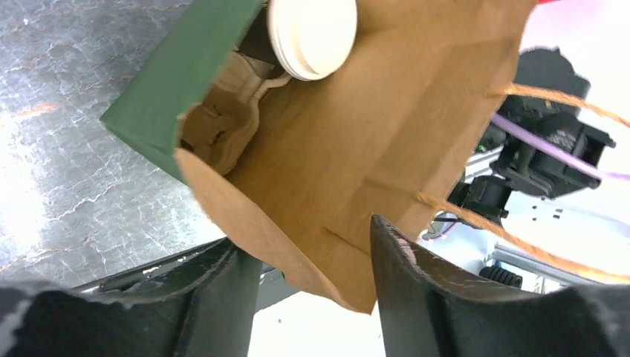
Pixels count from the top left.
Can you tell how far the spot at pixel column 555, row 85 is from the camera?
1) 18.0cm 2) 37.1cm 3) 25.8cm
3)
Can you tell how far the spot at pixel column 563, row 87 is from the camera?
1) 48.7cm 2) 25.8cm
2)
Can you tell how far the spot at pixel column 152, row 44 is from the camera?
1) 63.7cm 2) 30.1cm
2)
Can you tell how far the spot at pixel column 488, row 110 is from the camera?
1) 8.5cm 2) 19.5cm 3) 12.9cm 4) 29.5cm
2)
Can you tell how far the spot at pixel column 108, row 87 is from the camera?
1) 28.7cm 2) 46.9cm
1)
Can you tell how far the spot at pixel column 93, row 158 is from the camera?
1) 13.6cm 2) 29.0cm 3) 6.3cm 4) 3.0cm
2)
